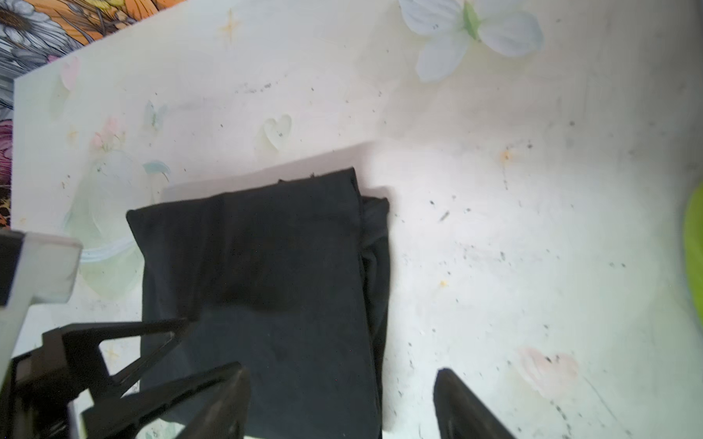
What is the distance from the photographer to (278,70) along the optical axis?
0.912 feet

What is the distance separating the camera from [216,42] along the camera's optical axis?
12.23 inches

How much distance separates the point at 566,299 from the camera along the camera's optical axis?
0.604 ft

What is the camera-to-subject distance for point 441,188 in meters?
0.217

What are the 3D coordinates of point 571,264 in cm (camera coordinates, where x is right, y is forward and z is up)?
(15.2, 18.4, -2.9)

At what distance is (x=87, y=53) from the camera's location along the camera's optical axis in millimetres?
400

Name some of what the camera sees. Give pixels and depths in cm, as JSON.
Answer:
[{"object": "T-shirt", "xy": [267, 271], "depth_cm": 24.0}]

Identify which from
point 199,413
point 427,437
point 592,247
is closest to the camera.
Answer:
point 199,413

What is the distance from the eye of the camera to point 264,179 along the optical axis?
0.276m

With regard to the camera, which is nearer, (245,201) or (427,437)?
(427,437)

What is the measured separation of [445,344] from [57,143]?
2.081ft

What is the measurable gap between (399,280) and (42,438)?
9.12 inches

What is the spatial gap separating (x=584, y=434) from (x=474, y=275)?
118mm

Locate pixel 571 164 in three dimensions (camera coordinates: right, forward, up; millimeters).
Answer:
(153, 189, 35)

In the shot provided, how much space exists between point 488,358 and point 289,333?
161 mm

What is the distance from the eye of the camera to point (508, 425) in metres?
0.190

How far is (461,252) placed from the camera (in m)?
0.208

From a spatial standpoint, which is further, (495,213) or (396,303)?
(396,303)
